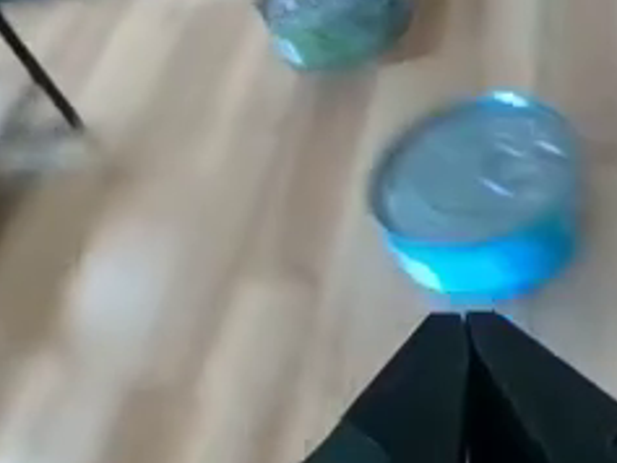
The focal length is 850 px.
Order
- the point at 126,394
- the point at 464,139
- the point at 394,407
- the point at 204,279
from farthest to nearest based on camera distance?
the point at 204,279 > the point at 126,394 > the point at 464,139 > the point at 394,407

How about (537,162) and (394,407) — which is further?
(537,162)

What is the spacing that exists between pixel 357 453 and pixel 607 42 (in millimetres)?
373

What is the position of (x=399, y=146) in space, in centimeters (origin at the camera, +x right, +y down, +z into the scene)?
(4.0, -3.6, 35.6)

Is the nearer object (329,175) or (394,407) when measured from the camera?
(394,407)

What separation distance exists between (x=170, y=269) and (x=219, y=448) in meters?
0.112

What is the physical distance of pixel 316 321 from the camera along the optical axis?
35.4cm

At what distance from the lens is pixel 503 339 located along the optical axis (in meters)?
0.094

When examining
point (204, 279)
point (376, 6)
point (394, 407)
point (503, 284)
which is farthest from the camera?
point (376, 6)

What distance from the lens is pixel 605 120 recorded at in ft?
1.183

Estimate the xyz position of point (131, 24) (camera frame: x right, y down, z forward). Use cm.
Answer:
(-12.6, -15.0, 62.1)

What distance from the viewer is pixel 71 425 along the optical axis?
14.69 inches

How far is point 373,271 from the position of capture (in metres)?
0.358

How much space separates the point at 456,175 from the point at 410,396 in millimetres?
261

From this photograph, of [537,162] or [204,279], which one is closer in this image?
[537,162]

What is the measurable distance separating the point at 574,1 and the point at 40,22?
44.2 cm

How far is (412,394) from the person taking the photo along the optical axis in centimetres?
7.9

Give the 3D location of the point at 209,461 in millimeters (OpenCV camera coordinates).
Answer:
(-36, 87, 329)

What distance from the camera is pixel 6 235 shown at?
0.497 metres

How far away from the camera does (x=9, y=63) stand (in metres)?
0.651

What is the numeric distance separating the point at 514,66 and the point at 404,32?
8.2cm

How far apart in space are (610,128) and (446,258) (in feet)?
0.358

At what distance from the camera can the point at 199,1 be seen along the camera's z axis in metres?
0.605
